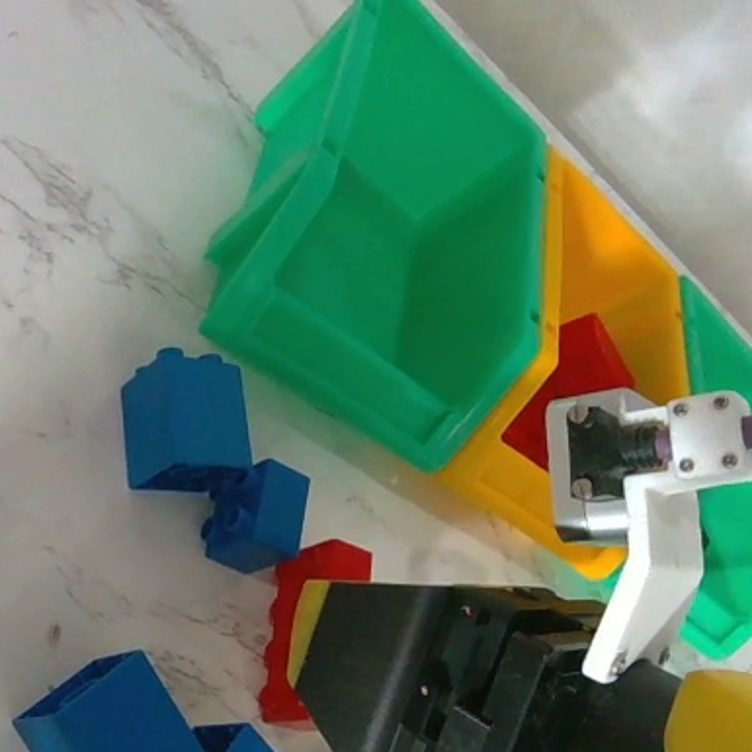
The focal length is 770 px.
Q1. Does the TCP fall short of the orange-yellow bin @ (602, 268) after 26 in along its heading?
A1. no

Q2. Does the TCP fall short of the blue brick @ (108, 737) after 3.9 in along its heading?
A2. no

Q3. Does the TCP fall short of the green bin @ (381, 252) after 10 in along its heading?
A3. yes

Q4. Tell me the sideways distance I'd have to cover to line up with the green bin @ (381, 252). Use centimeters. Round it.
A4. right: 5 cm

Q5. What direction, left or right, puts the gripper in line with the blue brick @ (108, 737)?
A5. left

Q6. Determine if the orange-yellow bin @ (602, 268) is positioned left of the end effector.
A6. no

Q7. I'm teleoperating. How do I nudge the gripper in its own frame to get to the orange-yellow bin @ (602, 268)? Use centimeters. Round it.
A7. right: 17 cm, then down: 4 cm, then forward: 36 cm

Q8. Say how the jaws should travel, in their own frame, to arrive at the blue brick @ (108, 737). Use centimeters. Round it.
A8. left: 5 cm, then down: 9 cm, then forward: 7 cm

